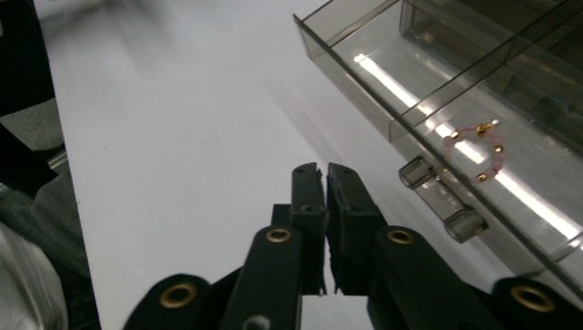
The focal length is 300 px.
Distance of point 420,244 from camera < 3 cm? no
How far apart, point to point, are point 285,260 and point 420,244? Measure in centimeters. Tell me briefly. Point 420,244 lies at a distance from point 285,260 of about 3.1 cm.
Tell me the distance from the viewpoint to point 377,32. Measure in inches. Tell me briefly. Point 377,32 appears at a camera distance of 8.7 in.
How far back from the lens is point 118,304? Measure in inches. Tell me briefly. The distance between the lens and point 118,304 is 6.8 in.
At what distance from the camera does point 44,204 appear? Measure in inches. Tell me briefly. The z-distance from the camera to point 44,204 is 13.0 in.
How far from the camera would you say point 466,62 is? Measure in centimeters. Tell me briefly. Point 466,62 lies at roughly 17.6 cm from the camera.
